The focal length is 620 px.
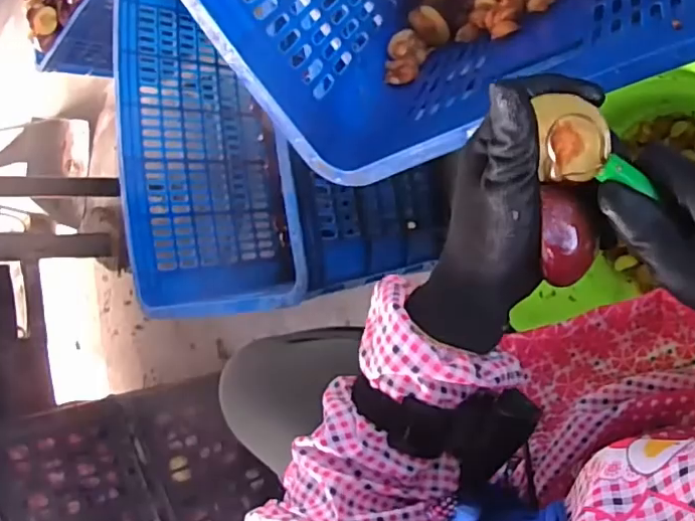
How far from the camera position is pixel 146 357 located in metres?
1.41

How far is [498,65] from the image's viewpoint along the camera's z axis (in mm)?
464

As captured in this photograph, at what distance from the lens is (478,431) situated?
36.7cm

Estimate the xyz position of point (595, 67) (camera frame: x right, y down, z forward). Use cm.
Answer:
(15.7, -12.4, 35.9)

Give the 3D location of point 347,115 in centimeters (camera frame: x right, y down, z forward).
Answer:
(-0.2, -12.3, 52.3)

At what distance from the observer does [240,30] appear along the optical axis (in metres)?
0.45

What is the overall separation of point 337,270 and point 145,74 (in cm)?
47.4

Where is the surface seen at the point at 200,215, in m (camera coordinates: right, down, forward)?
(-0.236, -0.064, 0.964)

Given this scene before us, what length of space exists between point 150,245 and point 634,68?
734mm

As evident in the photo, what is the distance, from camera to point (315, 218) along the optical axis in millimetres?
663

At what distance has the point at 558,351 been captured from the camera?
508 mm

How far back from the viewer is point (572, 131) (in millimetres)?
299

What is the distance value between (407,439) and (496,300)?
4.01 inches

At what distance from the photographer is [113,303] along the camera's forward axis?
147.2 cm

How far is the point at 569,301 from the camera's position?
1.891 ft
